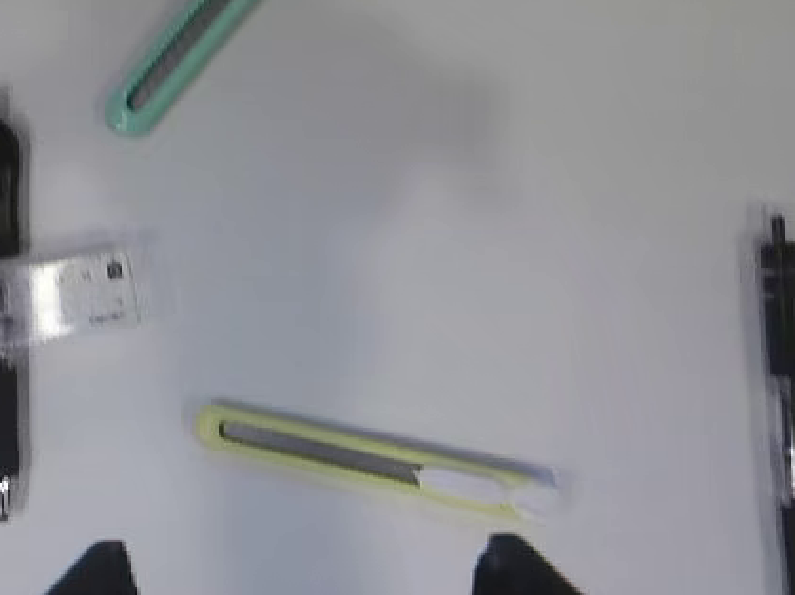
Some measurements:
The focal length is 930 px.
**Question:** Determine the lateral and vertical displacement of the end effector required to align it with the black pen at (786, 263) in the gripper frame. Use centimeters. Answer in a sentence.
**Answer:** The in-plane displacement from the gripper axis to the black pen at (786, 263) amounts to 16.0 cm to the right and 2.0 cm down.

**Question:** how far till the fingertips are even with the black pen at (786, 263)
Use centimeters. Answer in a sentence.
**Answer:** The along-axis distance from the fingertips to the black pen at (786, 263) works out to 18.5 cm.

